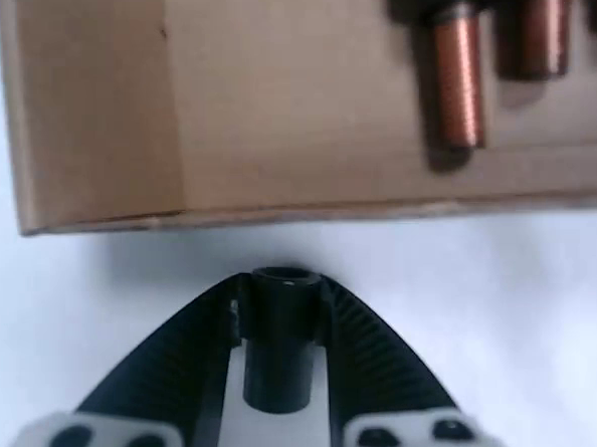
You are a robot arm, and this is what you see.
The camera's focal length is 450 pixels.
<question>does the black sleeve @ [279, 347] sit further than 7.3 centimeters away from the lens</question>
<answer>Yep.</answer>
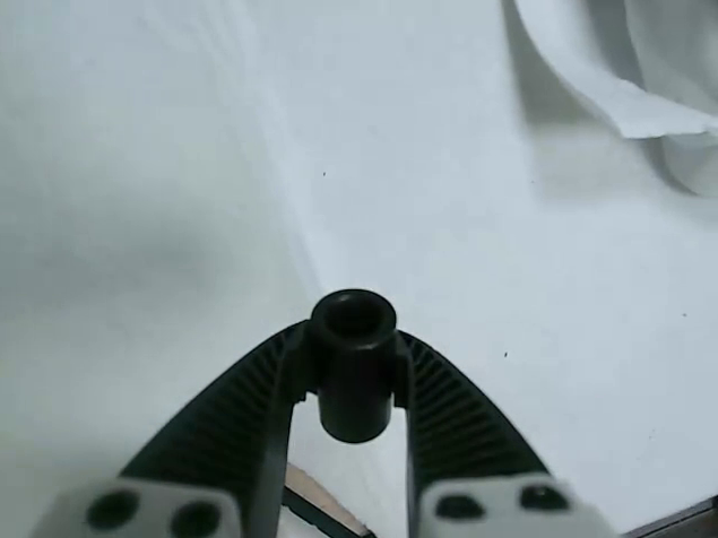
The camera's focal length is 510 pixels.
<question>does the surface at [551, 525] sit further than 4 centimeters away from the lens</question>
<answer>Yep.</answer>
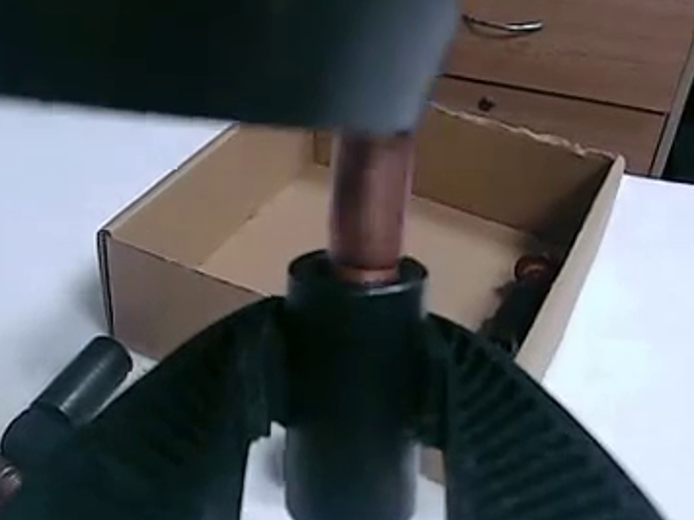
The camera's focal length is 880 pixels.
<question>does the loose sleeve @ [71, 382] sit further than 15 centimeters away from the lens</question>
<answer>Yep.</answer>
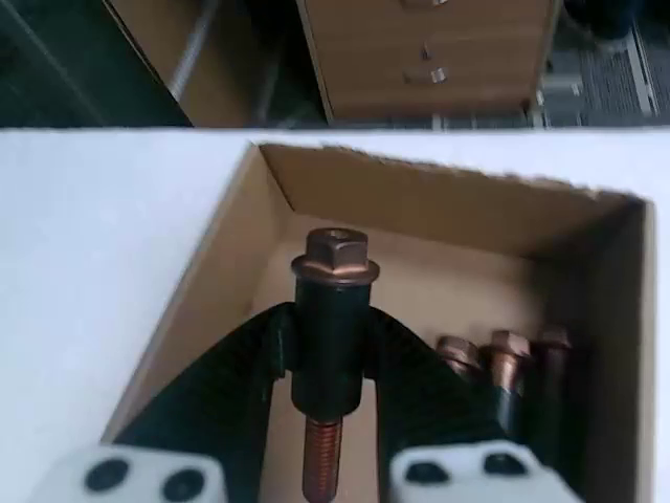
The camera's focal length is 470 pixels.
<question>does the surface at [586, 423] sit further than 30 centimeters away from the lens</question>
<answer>Nope.</answer>
